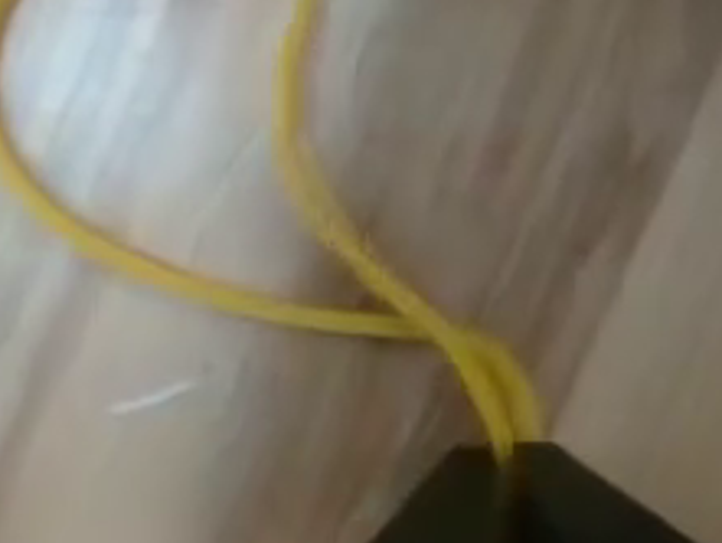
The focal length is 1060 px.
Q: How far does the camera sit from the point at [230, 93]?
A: Its depth is about 0.107 m.
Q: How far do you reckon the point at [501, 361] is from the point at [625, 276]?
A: Around 0.016 m.
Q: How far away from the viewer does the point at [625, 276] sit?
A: It's about 0.109 m away.
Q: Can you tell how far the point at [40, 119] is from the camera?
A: It's about 0.107 m away.
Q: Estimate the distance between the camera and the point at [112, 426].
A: Somewhere near 0.109 m.
